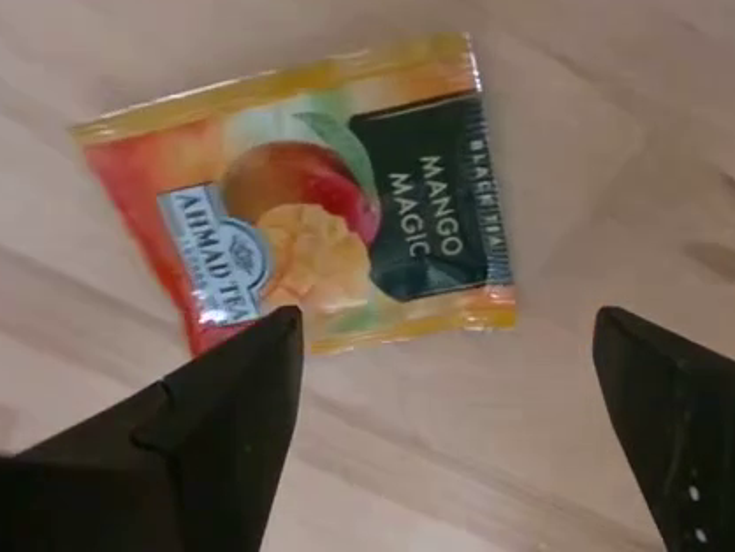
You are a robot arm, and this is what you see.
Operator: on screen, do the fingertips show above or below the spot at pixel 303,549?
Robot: above
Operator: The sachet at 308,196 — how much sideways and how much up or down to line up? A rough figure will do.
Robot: 1 inch left, 1 inch up
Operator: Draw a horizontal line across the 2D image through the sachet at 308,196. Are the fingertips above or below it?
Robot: below
